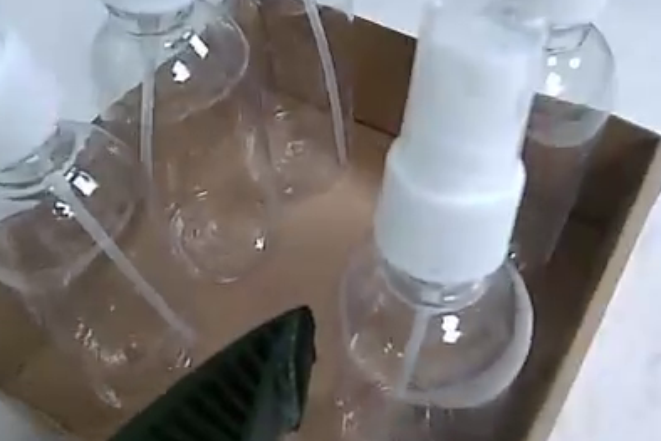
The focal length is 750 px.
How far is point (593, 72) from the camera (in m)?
0.180
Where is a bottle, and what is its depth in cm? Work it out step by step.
Pixel: (170, 49)
Edges: (94, 74), (244, 36)
Apparent span = sqrt((244 - 94)**2 + (74 - 36)**2) = 155 px
Real span ~ 3.7 cm
Distance = focal length * real span / apparent span = 750 * 3.7 / 155 = 17.9 cm
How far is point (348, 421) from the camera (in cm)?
22.1
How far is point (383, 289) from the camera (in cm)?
13.4
